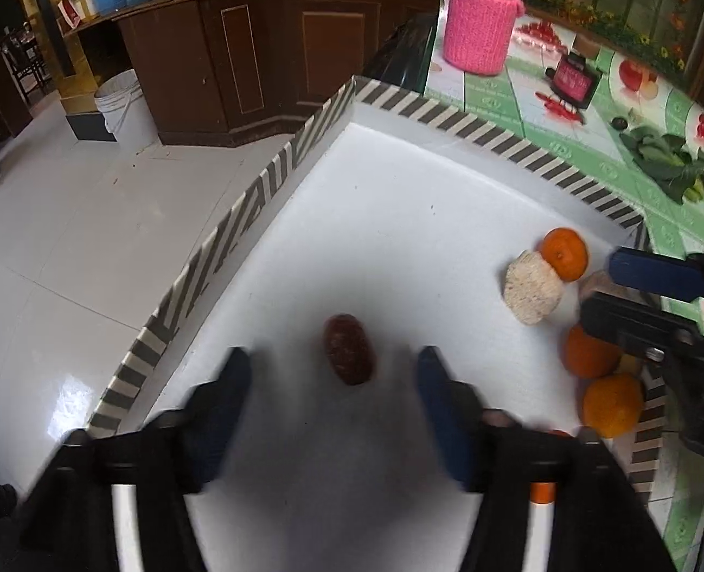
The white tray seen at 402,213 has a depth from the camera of 7.0 inches.
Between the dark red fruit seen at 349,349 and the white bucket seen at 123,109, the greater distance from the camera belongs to the white bucket.
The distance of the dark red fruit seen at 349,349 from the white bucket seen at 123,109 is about 66.9 inches.
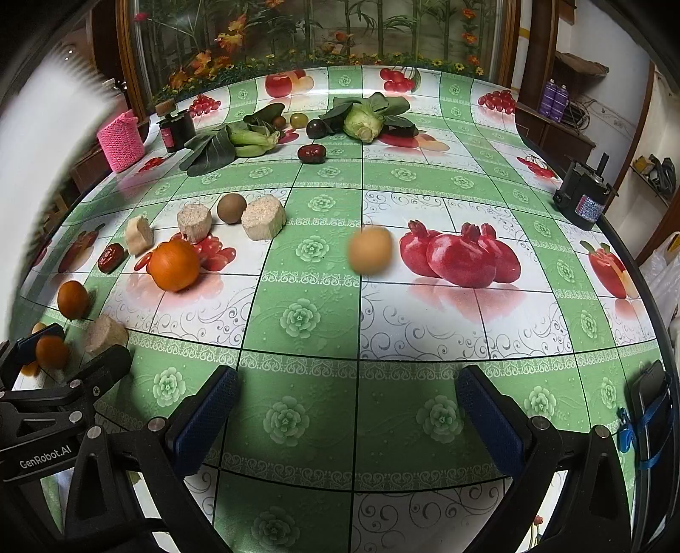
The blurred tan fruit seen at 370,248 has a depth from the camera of 5.3 inches.
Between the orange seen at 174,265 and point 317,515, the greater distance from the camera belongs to the orange seen at 174,265.
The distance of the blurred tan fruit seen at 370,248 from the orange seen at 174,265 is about 4.3 inches.
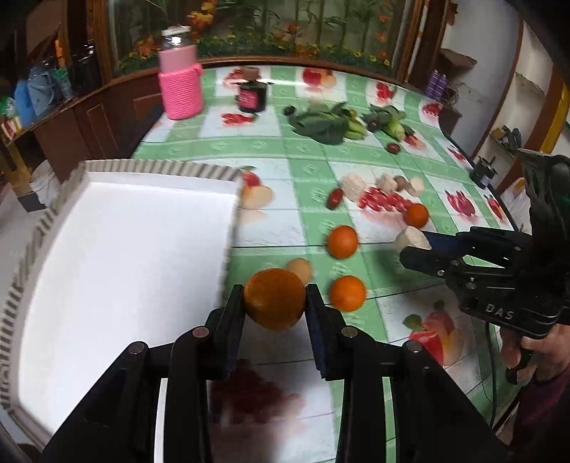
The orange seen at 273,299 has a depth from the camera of 4.0 inches.
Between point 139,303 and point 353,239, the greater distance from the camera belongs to point 353,239.
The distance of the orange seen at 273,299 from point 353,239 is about 4.6 inches.
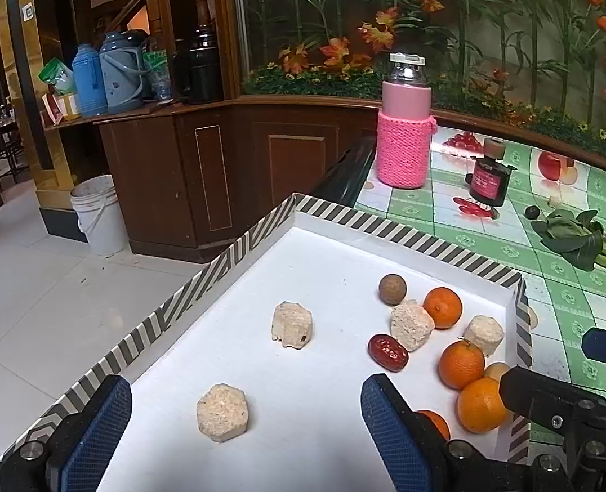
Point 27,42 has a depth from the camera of 46.2 inches.
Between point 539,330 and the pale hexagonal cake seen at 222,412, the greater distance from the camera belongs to point 539,330.
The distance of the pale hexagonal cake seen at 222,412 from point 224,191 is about 55.7 inches.
